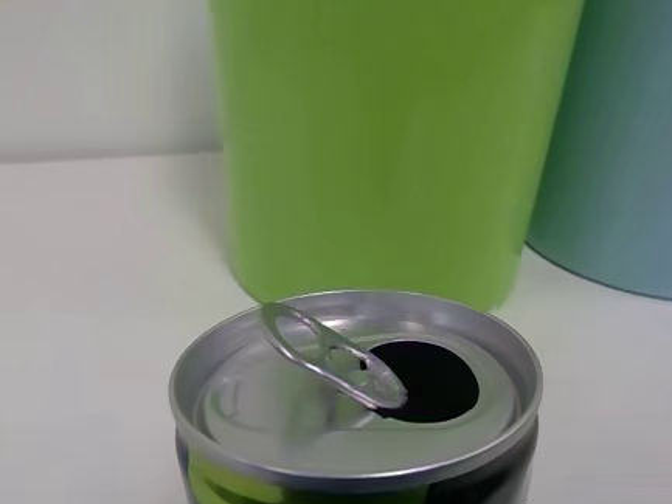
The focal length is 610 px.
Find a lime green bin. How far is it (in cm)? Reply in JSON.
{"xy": [394, 50], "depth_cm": 19.7}
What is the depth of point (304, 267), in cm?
25.1
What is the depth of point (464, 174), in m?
0.226
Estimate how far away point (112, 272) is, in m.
0.305
